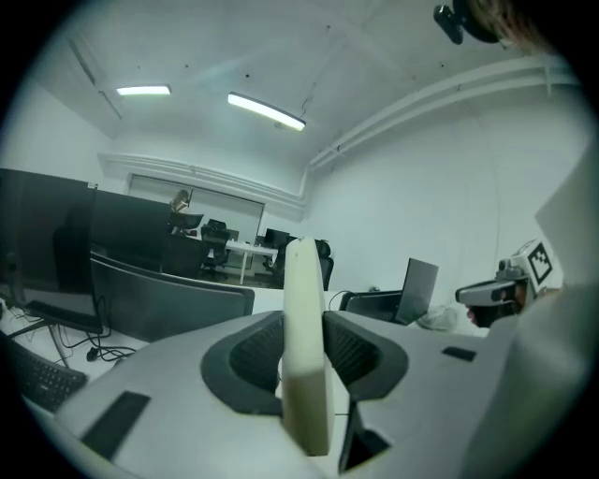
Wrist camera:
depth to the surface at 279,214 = 3.53 meters
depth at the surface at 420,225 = 1.17 meters
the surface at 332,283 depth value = 2.22 meters
